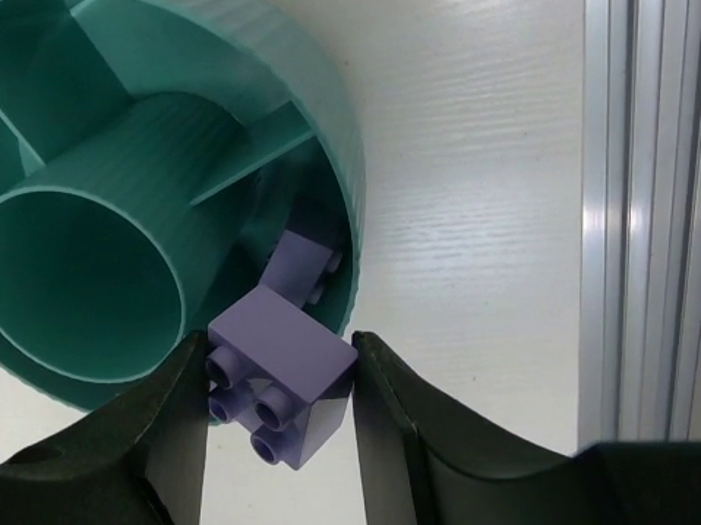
Query: From the tips of the fingers, how far is it to the lavender plastic brick at (280, 382)? Round it. Reply in plain English.
Result: 1 in, roughly.
Query: What's the approach-axis offset to the small round teal ribbed bowl at (283, 65) from the fingertips? Round it. Reply in plain English.
Result: That'd be 2 in.
